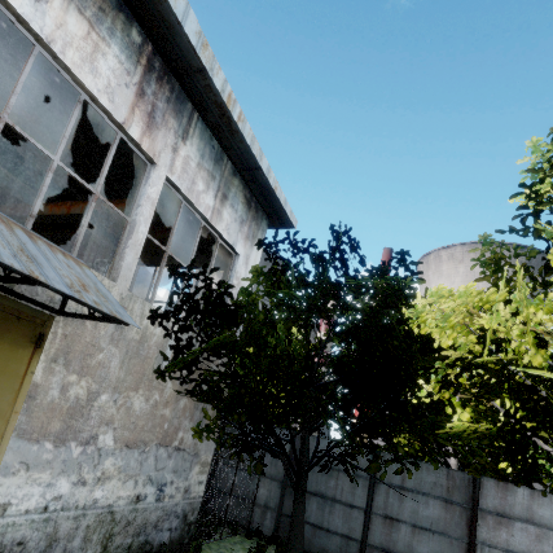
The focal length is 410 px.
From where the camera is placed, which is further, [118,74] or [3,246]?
[118,74]

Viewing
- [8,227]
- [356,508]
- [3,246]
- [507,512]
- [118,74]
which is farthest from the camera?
[356,508]

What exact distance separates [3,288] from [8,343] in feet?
2.66

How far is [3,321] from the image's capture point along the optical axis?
17.8ft

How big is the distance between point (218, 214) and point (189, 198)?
1293 millimetres

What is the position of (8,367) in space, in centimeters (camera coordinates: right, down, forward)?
(-386, 130, 551)

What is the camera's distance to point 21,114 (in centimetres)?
1112

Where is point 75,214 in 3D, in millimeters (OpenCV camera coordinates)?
(-6049, -1839, 12038)

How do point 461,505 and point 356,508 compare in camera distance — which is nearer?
point 461,505

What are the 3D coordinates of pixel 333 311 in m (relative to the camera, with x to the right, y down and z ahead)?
(0.97, 0.65, 7.45)

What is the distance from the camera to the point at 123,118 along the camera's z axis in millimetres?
7502

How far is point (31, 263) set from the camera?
4.50 meters

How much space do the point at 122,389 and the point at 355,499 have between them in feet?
30.9

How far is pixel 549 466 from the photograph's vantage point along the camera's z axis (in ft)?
24.7

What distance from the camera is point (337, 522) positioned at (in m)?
13.2

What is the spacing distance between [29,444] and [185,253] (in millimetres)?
8740

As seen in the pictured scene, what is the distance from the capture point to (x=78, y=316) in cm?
608

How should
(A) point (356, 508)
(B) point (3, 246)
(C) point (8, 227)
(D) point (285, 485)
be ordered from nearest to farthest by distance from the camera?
(B) point (3, 246) < (C) point (8, 227) < (A) point (356, 508) < (D) point (285, 485)

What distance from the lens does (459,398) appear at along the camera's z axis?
18.4 metres

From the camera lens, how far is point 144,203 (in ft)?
26.5

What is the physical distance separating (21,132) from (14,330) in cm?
287

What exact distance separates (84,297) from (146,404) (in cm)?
422

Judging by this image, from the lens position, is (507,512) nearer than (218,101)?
No
